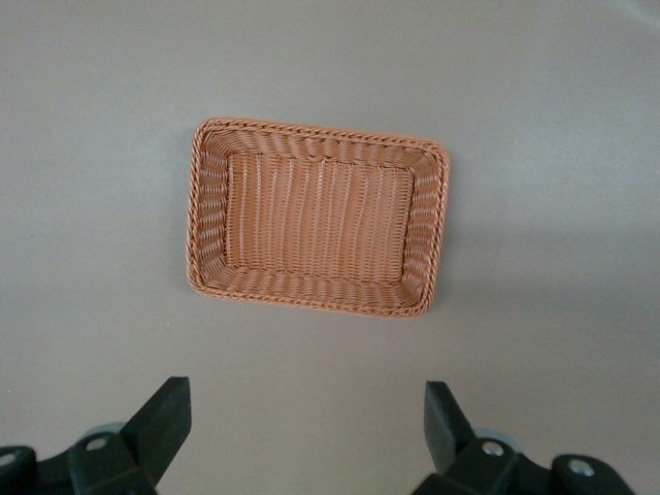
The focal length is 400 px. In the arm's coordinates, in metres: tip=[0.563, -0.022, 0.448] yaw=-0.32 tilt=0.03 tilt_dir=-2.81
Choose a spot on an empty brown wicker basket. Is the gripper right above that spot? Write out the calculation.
Empty brown wicker basket: at (321, 133)
Where the gripper would land: (333, 262)
Offset right in the picture ≈ -0.011 m
Offset up in the picture ≈ 0.180 m
Picture right, in the arm's axes = (cos(yaw), sin(yaw)) = (cos(-0.32), sin(-0.32)) = (0.949, -0.315)
Picture up, in the arm's axes = (-sin(yaw), cos(yaw)) = (0.315, 0.949)
Move = offset right · picture right + offset up · picture up = -0.011 · (0.949, -0.315) + 0.180 · (0.315, 0.949) = (0.046, 0.174) m
Goal = tip + move = (0.563, -0.022) + (0.046, 0.174) = (0.609, 0.152) m
Length of the move = √(0.046² + 0.174²) = 0.180 m
Lined up (within 0.02 m)? 0.180 ≥ 0.02, so no
